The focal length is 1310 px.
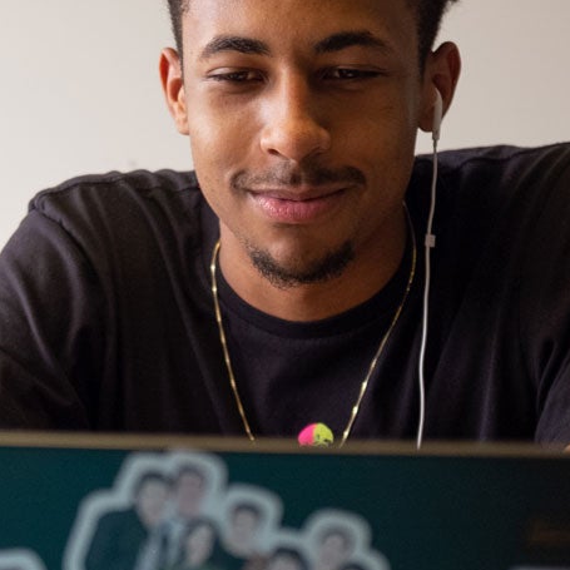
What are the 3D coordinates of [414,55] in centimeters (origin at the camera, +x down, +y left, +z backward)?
(-21, -12, -119)

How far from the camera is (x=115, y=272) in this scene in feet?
4.12

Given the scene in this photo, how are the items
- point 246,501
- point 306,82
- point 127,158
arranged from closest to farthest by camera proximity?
1. point 246,501
2. point 306,82
3. point 127,158

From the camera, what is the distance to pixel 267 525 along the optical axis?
0.43 meters

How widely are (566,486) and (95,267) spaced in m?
0.87

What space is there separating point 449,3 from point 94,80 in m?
0.76

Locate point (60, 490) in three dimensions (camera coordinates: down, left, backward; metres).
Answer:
(0.07, 0.08, -0.45)

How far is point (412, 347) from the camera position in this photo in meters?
1.21

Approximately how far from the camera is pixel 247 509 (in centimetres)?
43

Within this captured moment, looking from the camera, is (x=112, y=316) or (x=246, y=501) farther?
(x=112, y=316)

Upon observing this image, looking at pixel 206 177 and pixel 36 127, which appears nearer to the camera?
pixel 206 177

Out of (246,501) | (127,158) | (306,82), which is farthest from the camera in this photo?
(127,158)

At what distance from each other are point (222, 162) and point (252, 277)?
5.2 inches

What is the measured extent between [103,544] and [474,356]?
0.77m

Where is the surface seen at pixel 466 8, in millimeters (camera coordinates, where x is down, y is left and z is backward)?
(-388, -255, -1851)

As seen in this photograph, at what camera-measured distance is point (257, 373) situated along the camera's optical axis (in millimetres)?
1221

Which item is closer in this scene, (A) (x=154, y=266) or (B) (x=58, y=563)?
(B) (x=58, y=563)

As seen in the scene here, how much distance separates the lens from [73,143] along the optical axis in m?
1.96

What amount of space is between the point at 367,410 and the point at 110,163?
0.87 metres

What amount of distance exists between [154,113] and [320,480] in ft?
5.10

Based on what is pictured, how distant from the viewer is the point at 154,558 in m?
0.44

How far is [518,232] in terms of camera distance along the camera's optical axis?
121 centimetres

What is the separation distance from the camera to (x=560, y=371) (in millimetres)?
1122
